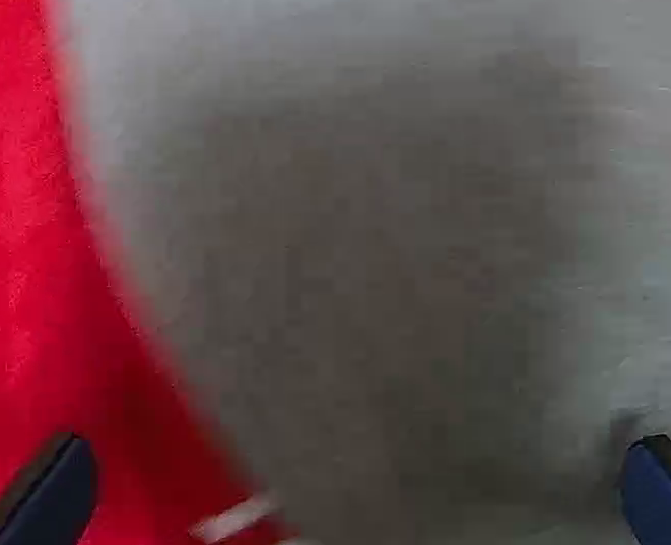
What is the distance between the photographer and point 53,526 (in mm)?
95

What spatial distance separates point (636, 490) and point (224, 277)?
3.53 inches

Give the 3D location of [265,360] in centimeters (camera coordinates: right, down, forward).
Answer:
(-1.4, 1.7, 12.3)

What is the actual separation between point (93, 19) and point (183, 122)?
47 mm

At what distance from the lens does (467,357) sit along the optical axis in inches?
4.51

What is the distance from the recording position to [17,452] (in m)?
0.14

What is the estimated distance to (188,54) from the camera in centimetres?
13.5

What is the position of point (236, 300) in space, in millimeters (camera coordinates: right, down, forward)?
(-20, 6, 126)

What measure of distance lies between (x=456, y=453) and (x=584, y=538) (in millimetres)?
32

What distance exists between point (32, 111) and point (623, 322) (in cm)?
15.4

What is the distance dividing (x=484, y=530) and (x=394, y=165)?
0.07 m

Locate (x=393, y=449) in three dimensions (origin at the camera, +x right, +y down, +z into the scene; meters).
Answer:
(0.011, 0.034, 0.116)

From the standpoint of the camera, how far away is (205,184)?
13.0 centimetres

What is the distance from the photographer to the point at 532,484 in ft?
0.36

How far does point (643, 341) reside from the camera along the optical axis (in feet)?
0.36

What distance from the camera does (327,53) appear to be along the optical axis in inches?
4.97

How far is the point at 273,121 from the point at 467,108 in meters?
0.04

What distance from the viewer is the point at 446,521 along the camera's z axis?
0.11 metres
